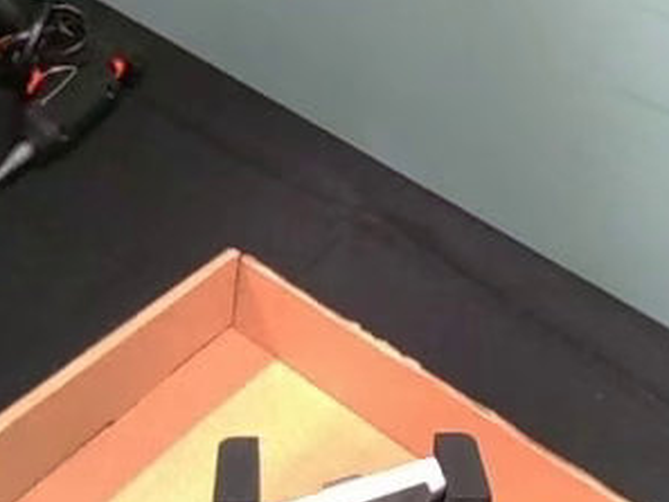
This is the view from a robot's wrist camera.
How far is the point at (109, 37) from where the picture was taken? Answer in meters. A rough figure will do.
around 0.49 meters
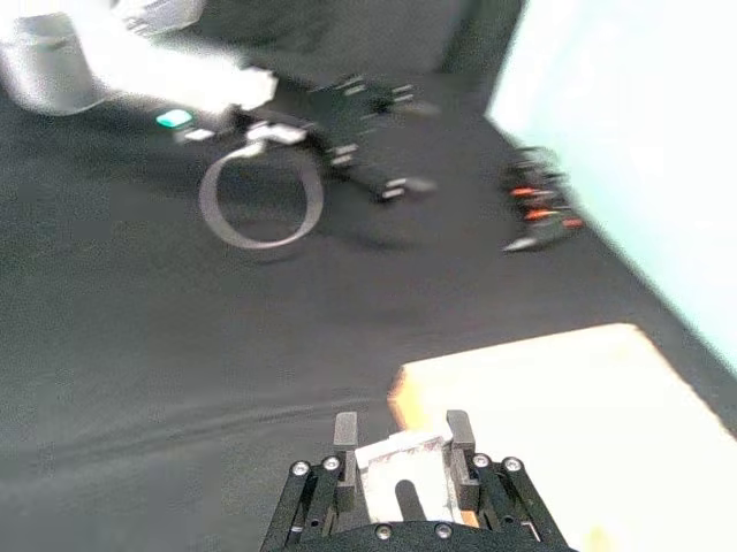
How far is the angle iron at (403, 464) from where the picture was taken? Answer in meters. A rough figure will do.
around 0.17 meters
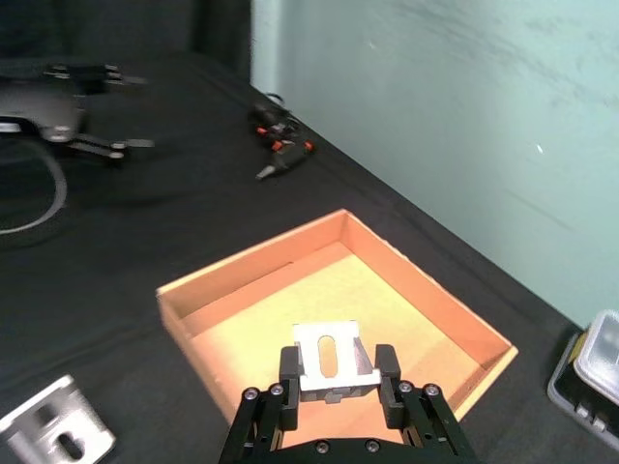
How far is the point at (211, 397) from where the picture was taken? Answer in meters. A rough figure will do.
around 0.27 meters
